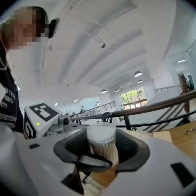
distance from camera to the point at (97, 87) (cm) = 589
3D distance between the point at (97, 87) and the point at (114, 93) (cm) = 199
the point at (67, 61) depth (cm) = 243
front-most of the point at (117, 70), the point at (51, 73) = point at (51, 73)
distance camera to the point at (124, 92) (cm) = 606
the point at (114, 93) distance to camera (cm) = 619
